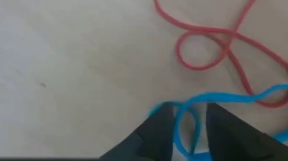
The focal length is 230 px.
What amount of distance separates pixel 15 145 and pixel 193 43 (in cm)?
10.1

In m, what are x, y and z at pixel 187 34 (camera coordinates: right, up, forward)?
(0.021, 0.022, 0.109)

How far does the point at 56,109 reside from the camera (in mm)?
115

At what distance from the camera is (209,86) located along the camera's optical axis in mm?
112

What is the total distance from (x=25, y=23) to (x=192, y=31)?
0.078 metres

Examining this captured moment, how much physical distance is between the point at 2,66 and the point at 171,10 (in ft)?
0.274

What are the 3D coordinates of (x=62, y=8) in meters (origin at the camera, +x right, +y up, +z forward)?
(-0.037, 0.034, 0.109)

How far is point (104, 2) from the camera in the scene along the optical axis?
10.8 cm

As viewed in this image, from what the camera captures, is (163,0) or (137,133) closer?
(137,133)

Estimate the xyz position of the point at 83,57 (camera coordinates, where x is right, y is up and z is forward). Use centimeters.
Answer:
(-2.8, 1.1, 11.2)

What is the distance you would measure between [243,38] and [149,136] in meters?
0.069

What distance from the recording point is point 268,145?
66 mm

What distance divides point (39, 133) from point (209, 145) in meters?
0.082

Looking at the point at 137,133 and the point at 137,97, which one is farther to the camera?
the point at 137,97

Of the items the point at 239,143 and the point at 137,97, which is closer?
the point at 239,143

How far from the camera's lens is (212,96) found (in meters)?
0.111

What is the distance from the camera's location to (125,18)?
109mm

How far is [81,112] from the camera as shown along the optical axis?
0.115 m

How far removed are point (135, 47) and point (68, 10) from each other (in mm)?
35

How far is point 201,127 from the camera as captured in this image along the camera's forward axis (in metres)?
0.114

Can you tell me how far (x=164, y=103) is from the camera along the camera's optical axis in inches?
4.22
